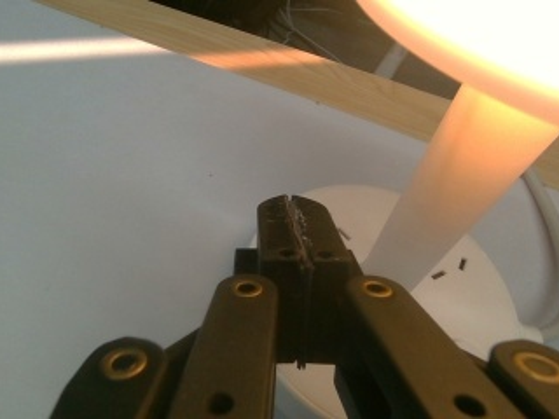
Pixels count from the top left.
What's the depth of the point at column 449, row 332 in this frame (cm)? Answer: 15.3
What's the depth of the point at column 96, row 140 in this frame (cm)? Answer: 23.1
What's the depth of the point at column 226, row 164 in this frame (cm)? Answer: 23.4
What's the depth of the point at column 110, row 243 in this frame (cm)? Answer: 18.9
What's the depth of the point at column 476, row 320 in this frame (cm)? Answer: 15.8
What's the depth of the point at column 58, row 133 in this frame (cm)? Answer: 23.1
